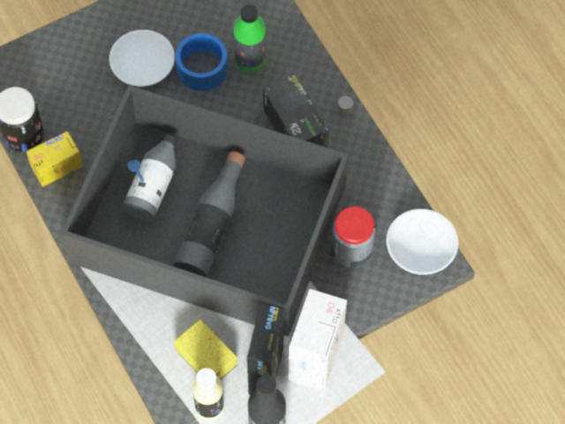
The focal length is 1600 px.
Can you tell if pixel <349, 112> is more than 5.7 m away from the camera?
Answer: no
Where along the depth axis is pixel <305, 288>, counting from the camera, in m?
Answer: Roughly 2.71 m from the viewpoint.
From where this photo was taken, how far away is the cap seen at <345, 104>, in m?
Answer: Roughly 2.85 m from the viewpoint.
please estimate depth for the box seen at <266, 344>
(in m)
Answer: Maybe 2.49 m.
